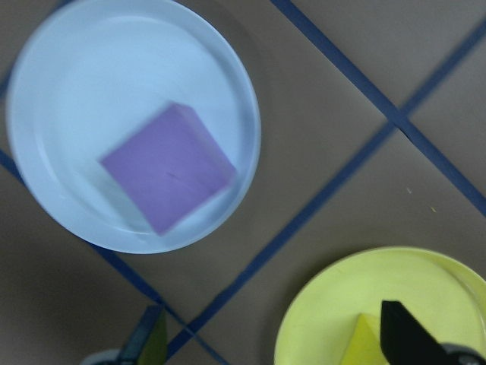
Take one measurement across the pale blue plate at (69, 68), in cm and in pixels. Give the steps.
Actual size: about 19.6 cm
Edges: (7, 126), (260, 126)
Size in pixels = 260 - 7 = 253 px
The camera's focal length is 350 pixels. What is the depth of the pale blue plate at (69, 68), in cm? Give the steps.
Depth = focal length * actual size / size in pixels = 350 * 19.6 / 253 = 27.1 cm
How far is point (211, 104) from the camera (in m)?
0.272
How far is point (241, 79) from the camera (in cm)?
26.6
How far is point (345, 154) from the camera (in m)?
0.278
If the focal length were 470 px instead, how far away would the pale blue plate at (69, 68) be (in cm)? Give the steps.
Depth = focal length * actual size / size in pixels = 470 * 19.6 / 253 = 36.4 cm
